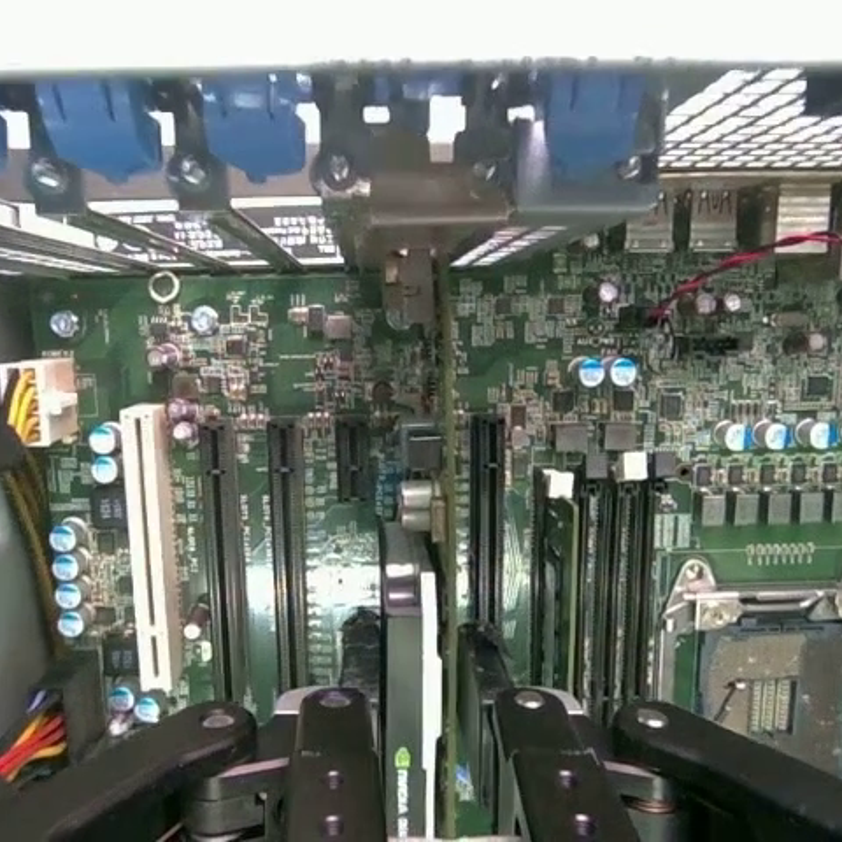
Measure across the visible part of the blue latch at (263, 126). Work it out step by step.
True span ~ 1.2 cm
Edges: (205, 134), (302, 122)
Span in pixels = sqrt((302 - 205)**2 + (134 - 122)**2) = 98 px
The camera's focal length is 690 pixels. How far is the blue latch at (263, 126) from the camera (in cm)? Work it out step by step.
Depth = focal length * true span / span in pixels = 690 * 1.2 / 98 = 8.4 cm
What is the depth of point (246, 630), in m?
0.22
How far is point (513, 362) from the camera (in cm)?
20.9
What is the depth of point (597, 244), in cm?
19.4
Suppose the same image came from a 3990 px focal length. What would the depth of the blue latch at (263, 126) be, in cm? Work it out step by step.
Depth = focal length * true span / span in pixels = 3990 * 1.2 / 98 = 48.9 cm
